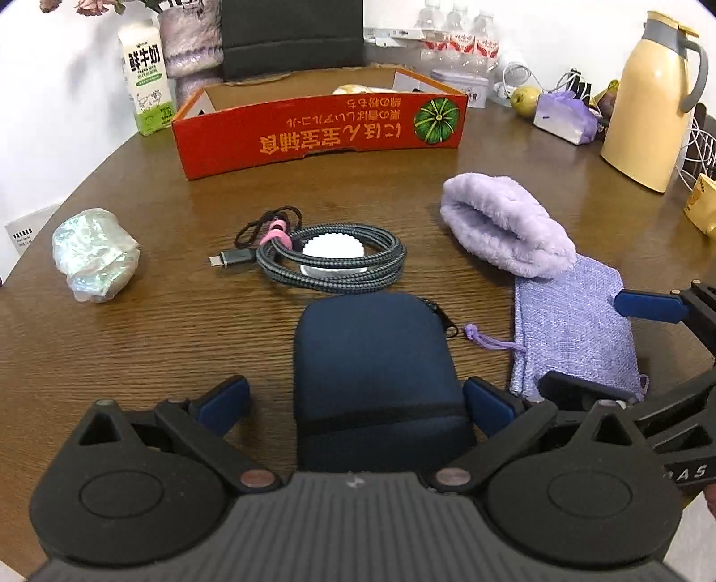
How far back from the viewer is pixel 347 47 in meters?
0.47

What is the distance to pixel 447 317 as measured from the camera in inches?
7.17

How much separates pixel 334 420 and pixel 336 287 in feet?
0.25

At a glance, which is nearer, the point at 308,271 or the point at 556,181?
the point at 308,271

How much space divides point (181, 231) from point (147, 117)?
1.392ft

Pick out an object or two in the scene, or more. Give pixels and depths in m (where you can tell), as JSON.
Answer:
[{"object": "pink tie", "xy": [278, 233]}, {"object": "coiled cable", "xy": [331, 263]}, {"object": "cream thermos", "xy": [648, 103]}, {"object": "navy case", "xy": [373, 371], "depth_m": 0.130}]

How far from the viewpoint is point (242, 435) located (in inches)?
5.47

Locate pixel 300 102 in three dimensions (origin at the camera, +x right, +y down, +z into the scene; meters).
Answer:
(-0.055, -0.194, 0.288)

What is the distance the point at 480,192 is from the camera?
0.20 meters

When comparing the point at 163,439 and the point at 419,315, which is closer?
the point at 163,439

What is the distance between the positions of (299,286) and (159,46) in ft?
1.92

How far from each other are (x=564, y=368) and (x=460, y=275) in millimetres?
91

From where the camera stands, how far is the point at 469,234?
0.689 ft

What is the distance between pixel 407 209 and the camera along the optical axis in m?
0.27

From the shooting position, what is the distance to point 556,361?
0.16 metres

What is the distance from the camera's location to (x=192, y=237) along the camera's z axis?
0.802 feet

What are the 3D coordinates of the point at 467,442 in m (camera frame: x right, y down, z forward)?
(0.042, 0.054, 0.113)

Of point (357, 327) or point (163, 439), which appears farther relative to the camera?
point (357, 327)
